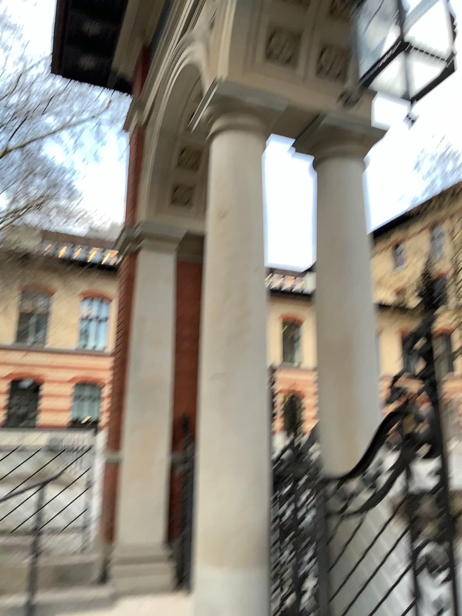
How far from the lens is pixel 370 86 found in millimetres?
2416

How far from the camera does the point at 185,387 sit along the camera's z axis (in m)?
4.75

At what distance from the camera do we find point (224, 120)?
3.07 m

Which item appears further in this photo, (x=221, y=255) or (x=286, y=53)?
(x=286, y=53)

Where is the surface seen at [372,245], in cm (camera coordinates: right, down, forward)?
(83, -33, 298)

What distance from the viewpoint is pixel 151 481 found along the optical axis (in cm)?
448

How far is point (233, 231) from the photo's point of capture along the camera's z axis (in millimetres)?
2873

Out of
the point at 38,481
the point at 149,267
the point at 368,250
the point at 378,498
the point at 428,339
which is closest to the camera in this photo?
the point at 428,339

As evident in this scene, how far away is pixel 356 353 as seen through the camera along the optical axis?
2965 millimetres

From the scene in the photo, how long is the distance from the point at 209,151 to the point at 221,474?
1866 mm

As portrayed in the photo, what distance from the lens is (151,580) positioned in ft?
13.8

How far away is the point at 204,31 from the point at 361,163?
1.40 metres

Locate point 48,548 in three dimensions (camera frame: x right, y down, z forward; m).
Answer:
(-1.45, 1.97, 4.07)

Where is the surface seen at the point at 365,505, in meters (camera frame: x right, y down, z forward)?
(0.60, 0.90, 2.26)

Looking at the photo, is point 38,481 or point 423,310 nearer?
point 423,310

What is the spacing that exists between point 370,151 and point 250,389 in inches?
70.0

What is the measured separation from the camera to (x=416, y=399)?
2004mm

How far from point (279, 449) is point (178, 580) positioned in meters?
2.28

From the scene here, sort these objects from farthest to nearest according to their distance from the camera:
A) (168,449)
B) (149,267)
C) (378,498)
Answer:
(149,267) > (168,449) > (378,498)

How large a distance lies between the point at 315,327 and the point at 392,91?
137 centimetres

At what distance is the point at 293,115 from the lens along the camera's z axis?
10.6 ft

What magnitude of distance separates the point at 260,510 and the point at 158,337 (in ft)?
8.27

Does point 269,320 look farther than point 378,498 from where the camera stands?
Yes
